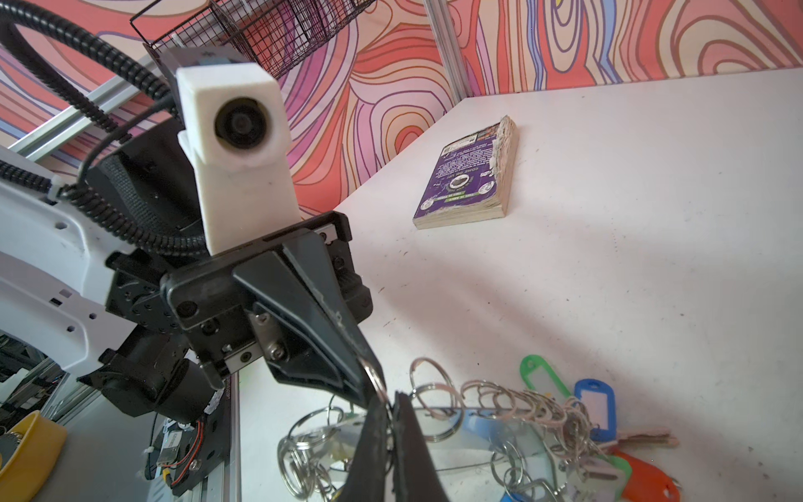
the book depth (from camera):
38.8 centimeters
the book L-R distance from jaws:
right by 11.7 centimeters
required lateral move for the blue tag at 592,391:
right
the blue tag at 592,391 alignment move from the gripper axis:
right by 14.7 centimeters, down by 8.4 centimeters
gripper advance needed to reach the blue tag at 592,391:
7.0 centimeters
